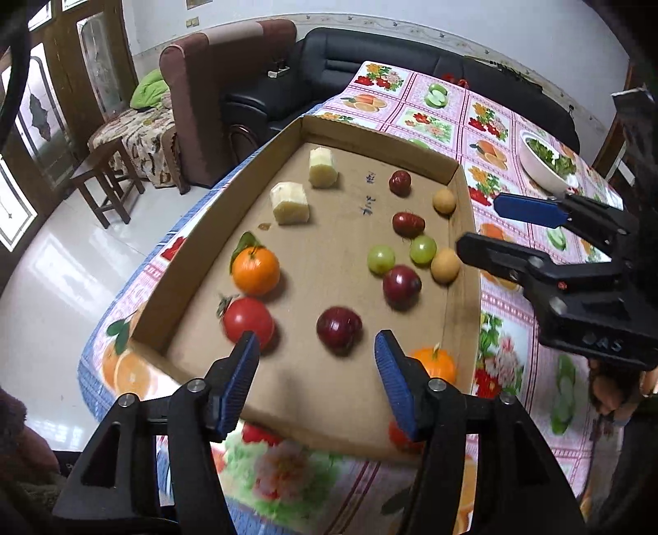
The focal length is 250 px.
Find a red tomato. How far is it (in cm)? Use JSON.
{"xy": [249, 321], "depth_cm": 14.2}
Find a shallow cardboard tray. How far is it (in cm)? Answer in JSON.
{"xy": [193, 263], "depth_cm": 17.4}
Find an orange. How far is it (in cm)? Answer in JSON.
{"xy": [256, 270], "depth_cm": 16.2}
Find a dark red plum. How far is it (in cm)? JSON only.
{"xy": [339, 330], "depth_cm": 14.9}
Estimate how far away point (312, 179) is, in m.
0.236
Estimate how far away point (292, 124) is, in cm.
26.0
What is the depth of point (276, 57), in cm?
115.0
